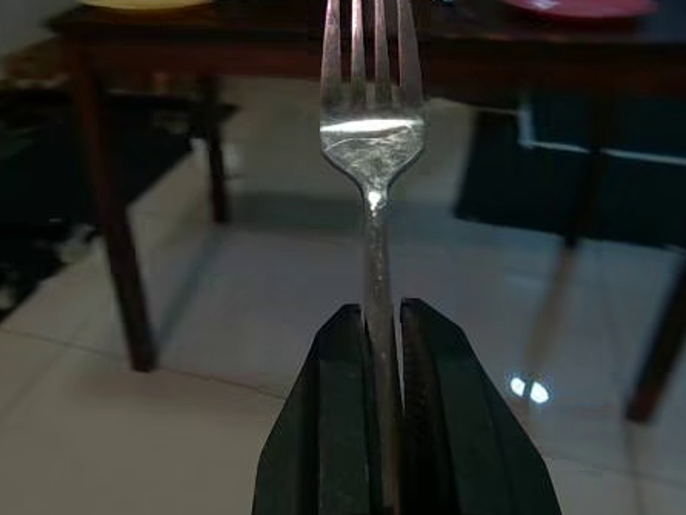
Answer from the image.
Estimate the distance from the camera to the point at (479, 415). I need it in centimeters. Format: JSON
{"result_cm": 7.7}
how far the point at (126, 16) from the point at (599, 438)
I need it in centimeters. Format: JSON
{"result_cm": 101.7}
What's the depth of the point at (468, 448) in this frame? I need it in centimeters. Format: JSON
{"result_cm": 7.3}
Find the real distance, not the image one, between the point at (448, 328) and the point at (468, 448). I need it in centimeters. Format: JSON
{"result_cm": 2.4}
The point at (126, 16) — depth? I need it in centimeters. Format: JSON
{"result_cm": 85.7}
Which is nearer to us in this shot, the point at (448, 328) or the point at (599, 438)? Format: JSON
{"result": "point at (448, 328)"}
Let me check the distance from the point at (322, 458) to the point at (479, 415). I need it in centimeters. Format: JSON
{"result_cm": 2.0}
